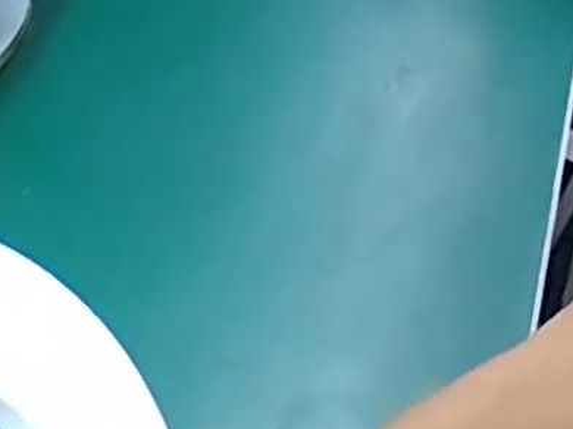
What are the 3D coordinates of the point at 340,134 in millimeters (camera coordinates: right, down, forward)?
(20, -30, 375)

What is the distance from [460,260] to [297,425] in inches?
6.18

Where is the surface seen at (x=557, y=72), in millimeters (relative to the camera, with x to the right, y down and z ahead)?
(93, -48, 349)

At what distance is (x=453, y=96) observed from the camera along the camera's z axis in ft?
1.193

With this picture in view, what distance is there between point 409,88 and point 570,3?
0.061 m

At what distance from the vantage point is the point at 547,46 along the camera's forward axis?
1.142 feet

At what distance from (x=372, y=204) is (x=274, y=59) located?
2.62 inches

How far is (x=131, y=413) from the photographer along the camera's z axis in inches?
5.59

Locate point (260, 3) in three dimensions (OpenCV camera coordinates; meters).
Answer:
(-0.010, -0.076, 0.365)

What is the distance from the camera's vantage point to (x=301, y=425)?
242mm

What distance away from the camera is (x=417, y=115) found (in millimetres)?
368

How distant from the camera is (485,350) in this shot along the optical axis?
386 mm

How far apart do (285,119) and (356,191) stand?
0.039 meters

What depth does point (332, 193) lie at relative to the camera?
14.96 inches

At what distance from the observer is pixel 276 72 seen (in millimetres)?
372

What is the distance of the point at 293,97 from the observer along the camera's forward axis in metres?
0.372

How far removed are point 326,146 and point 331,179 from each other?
0.042 feet

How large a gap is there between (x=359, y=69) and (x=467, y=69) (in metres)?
0.039
